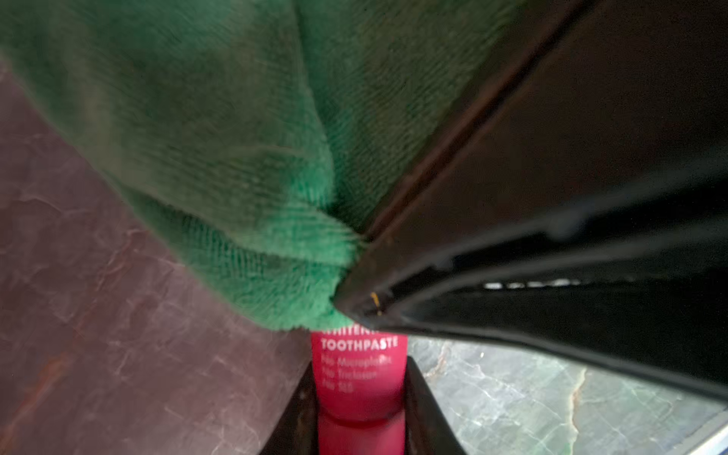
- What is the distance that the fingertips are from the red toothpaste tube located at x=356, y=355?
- 3 centimetres
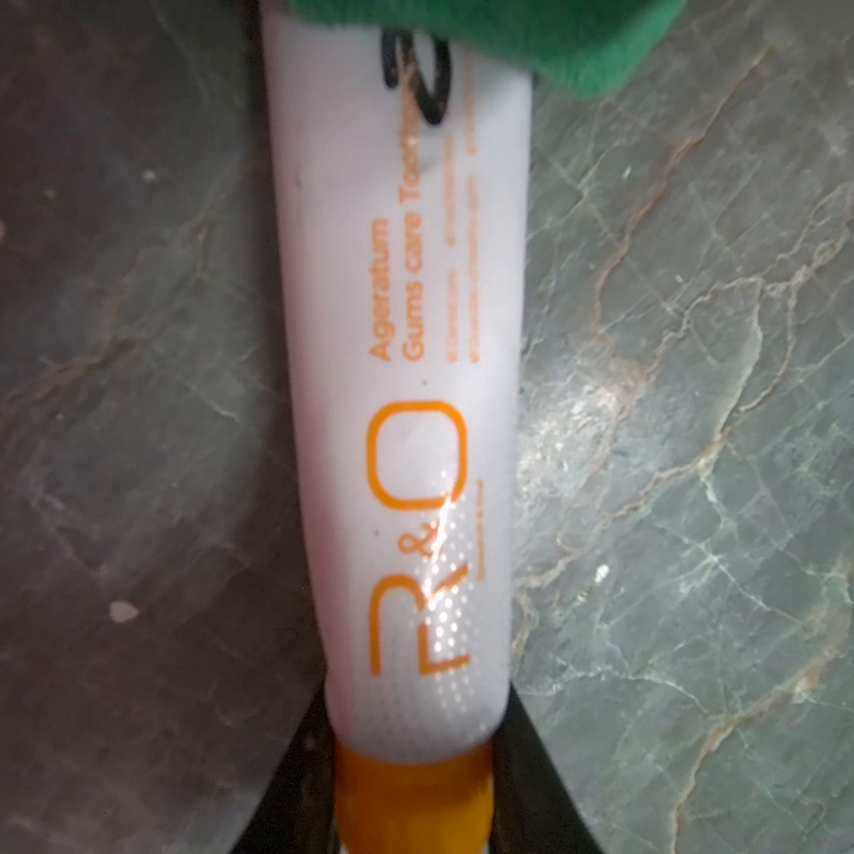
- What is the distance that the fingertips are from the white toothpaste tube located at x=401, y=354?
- 7 centimetres
